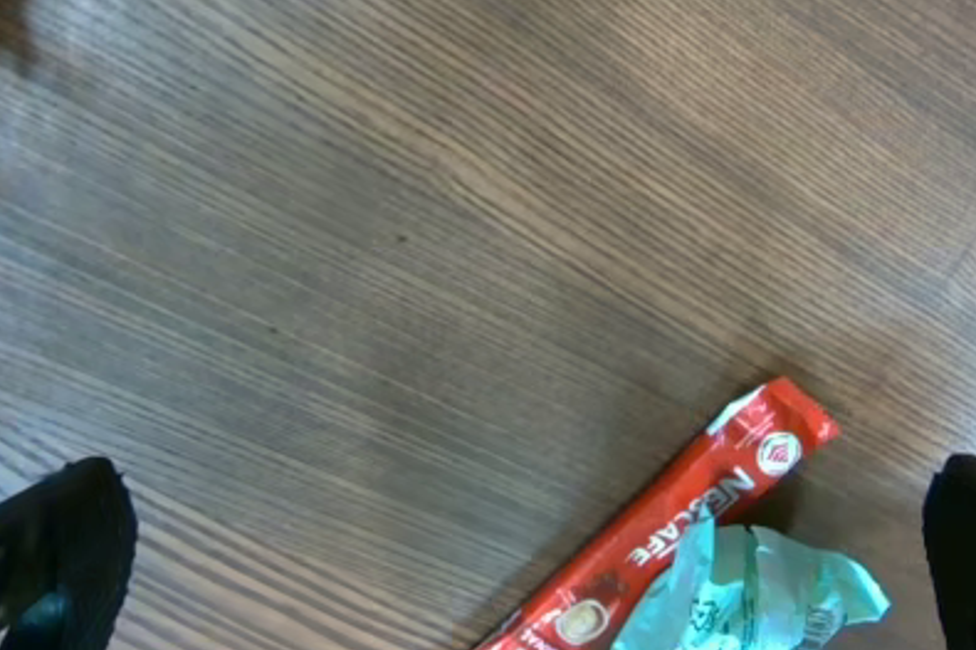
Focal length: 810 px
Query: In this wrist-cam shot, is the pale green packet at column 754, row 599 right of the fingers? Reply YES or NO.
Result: YES
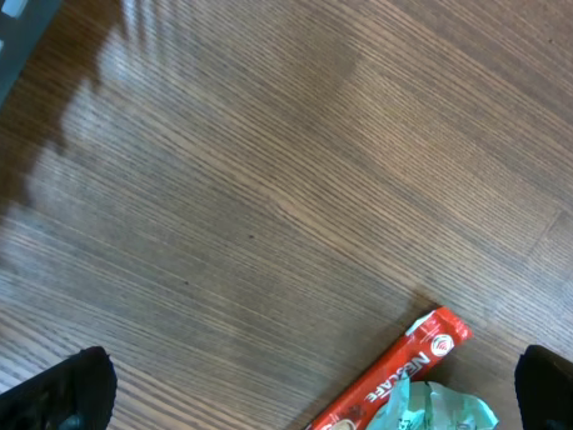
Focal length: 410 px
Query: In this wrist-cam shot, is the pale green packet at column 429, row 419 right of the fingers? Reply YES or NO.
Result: YES
